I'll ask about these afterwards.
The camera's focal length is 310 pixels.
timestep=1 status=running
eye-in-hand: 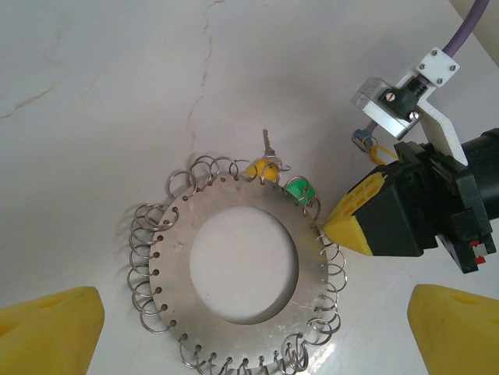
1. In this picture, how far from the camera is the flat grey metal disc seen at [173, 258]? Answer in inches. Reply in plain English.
Approximately 8.3 in.
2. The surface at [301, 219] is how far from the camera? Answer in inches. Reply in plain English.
The surface at [301, 219] sits about 10.1 in away.
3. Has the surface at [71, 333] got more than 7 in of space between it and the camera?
no
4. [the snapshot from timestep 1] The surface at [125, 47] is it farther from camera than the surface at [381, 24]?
no
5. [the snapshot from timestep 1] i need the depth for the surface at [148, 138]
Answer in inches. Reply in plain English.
Close to 9.3 in.
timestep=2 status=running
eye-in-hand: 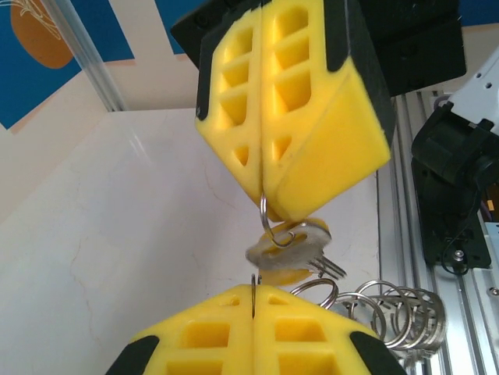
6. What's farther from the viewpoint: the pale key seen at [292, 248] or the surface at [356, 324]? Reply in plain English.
It would be the pale key seen at [292, 248].
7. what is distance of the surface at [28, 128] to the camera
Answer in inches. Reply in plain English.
It's about 25.8 in away.
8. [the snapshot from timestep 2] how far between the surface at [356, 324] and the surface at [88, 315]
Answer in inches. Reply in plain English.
Roughly 18.4 in.
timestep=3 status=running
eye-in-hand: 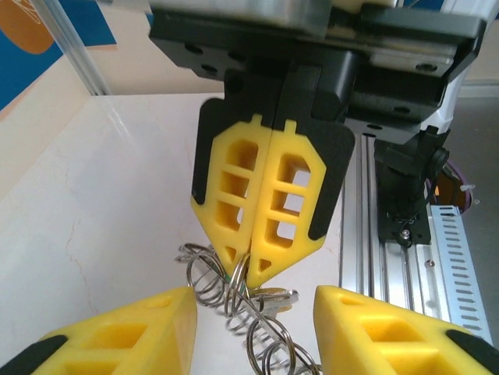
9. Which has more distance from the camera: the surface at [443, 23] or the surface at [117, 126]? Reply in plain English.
The surface at [117, 126] is the more distant one.
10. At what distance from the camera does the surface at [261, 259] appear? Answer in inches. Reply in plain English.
4.4 in from the camera.
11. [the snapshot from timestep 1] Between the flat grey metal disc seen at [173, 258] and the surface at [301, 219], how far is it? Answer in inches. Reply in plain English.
Estimated: 4.3 in.
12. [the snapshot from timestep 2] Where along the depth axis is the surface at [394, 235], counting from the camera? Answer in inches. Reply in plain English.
That's 16.9 in.
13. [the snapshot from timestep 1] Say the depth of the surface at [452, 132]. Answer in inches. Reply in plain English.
About 7.4 in from the camera.
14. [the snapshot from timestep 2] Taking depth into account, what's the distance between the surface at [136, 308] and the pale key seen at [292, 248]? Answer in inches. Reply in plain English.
That's roughly 15.9 in.
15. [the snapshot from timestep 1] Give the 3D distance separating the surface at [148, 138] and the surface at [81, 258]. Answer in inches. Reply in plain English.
It's about 3.8 in.
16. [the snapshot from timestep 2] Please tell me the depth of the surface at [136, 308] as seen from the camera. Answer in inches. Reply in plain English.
The surface at [136, 308] sits about 16.6 in away.
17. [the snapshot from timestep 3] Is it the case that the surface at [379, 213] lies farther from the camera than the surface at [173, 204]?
no
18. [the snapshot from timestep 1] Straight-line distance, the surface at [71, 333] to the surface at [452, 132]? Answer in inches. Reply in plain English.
Approximately 8.6 in.
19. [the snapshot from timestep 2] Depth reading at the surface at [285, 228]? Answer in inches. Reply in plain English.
3.3 in, roughly.
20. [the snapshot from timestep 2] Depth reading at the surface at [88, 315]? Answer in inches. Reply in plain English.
The surface at [88, 315] sits about 16.9 in away.
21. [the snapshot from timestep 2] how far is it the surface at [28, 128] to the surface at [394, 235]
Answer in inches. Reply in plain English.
That's roughly 29.3 in.
